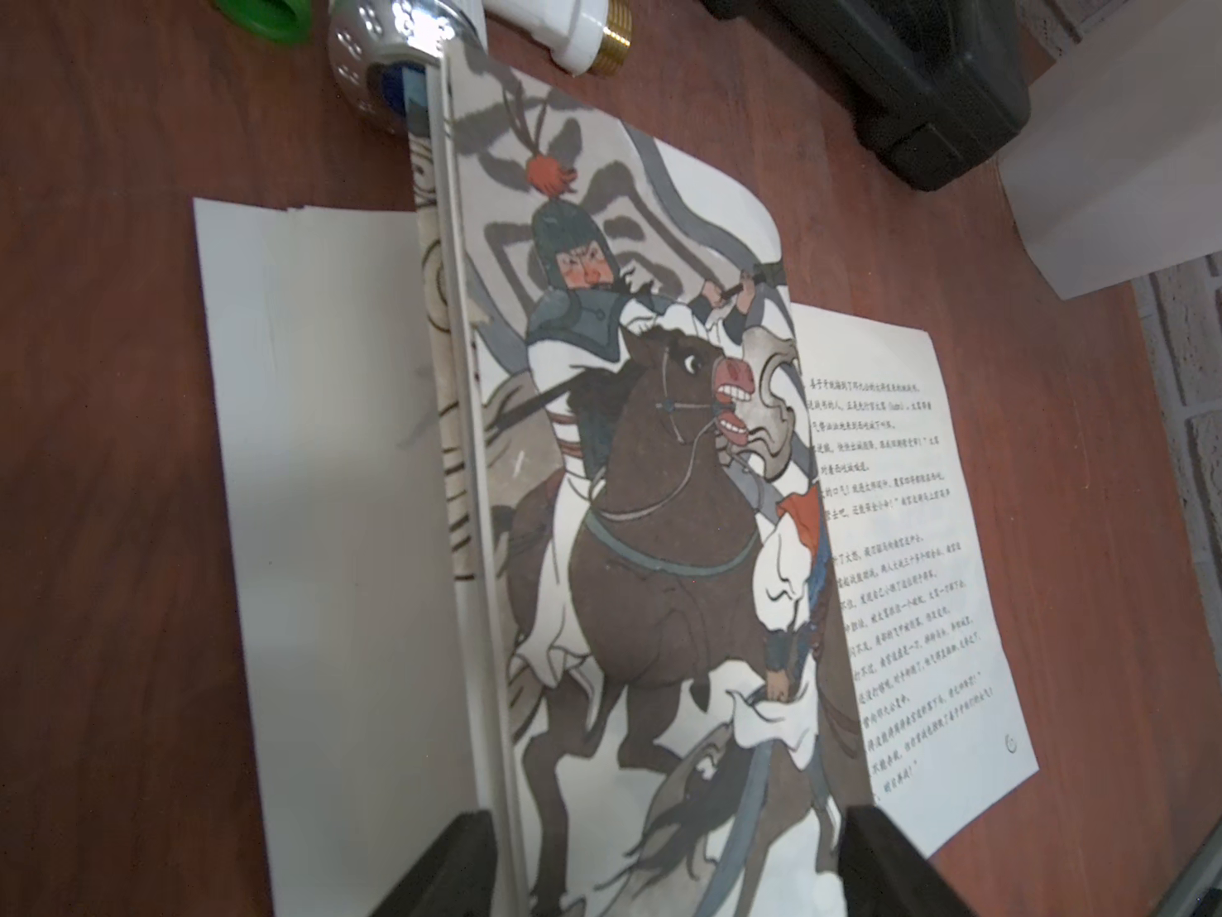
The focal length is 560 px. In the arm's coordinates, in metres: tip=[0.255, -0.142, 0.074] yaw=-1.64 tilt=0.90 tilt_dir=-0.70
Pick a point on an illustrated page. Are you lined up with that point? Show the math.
Illustrated page: pixel (648, 532)
Spot straight below the gripper: (600, 784)
Gap right in the picture ≈ 0.013 m
Gap up in the picture ≈ 0.051 m
Picture right, in the arm's axes = (cos(yaw), sin(yaw)) = (cos(-1.64), sin(-1.64)) = (-0.069, -0.998)
Picture up, in the arm's axes = (-sin(yaw), cos(yaw)) = (0.998, -0.069)
Move = gap right · picture right + gap up · picture up = 0.013 · (-0.069, -0.998) + 0.051 · (0.998, -0.069) = (0.050, -0.016) m
New position = tip + move = (0.255, -0.142) + (0.050, -0.016) = (0.305, -0.158) m
Distance to move = √(0.050² + (-0.016)²) = 0.052 m
Lined up (within 0.02 m)? 0.052 ≥ 0.02, so no
